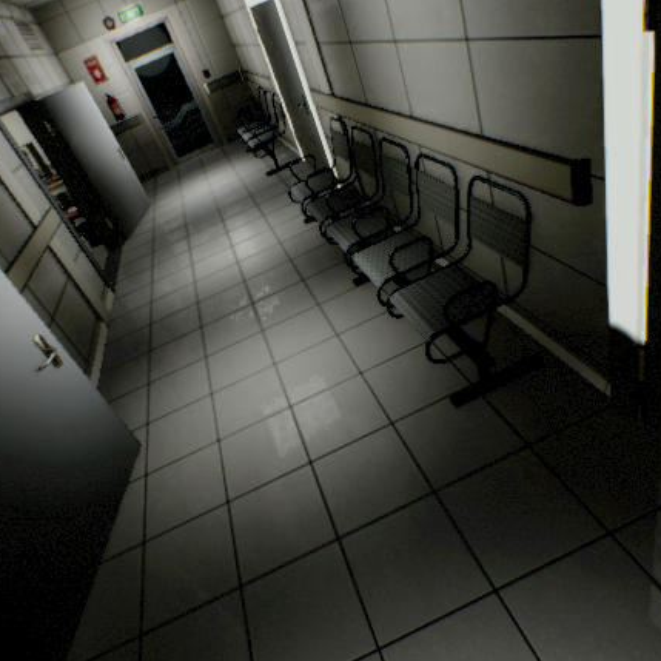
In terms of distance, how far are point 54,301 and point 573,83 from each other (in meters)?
4.00

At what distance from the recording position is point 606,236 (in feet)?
6.55

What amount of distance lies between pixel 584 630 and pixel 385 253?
7.46 feet

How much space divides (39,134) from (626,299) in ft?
22.1

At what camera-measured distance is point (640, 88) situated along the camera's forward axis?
4.94 ft

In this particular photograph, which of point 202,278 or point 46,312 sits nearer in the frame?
point 46,312

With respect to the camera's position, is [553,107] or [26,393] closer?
[553,107]

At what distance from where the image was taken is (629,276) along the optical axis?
193 cm

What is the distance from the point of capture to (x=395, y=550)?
2203 millimetres

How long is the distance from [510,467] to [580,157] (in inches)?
54.0

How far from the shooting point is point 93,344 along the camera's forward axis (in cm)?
448

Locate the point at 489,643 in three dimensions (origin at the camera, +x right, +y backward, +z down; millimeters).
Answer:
(565, -1829, 1122)

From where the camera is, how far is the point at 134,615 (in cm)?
235

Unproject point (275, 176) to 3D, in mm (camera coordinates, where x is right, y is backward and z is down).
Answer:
(-841, -7244, -2297)

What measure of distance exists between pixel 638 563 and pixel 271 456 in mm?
1775

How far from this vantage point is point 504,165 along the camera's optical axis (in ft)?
7.71

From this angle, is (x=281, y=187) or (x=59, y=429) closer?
(x=59, y=429)

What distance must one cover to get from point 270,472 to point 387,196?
8.93 feet

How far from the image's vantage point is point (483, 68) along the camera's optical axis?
2.24m

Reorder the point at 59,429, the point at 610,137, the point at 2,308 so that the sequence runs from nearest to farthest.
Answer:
the point at 610,137
the point at 2,308
the point at 59,429

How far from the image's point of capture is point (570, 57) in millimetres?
1740

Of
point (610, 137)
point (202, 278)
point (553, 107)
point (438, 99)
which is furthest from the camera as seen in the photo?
point (202, 278)

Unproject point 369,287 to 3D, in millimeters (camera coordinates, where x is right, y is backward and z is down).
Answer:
(300, -3975, -351)
